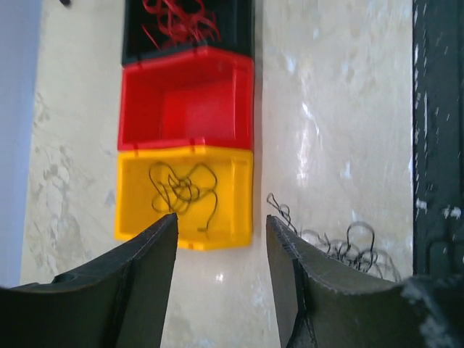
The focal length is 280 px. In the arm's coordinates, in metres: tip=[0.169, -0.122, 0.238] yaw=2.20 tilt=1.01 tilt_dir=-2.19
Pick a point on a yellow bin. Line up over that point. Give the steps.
Yellow bin: at (201, 183)
Spot straight below the gripper: (309, 211)
Gap right in the picture ≈ -0.154 m
Gap up in the picture ≈ 0.039 m
Picture right, in the arm's axes = (cos(yaw), sin(yaw)) = (cos(2.20), sin(2.20)) = (-0.589, 0.808)
Picture up, in the arm's axes = (-sin(yaw), cos(yaw)) = (-0.808, -0.589)
Move = gap right × picture right + gap up × picture up = -0.154 × (-0.589, 0.808) + 0.039 × (-0.808, -0.589) = (0.059, -0.147) m
New position = tip + move = (0.169, -0.122) + (0.059, -0.147) = (0.228, -0.269) m
Length of the move = √(0.059² + (-0.147)²) = 0.158 m
Lined up to begin with (within 0.02 m)? 0.158 ≥ 0.02, so no
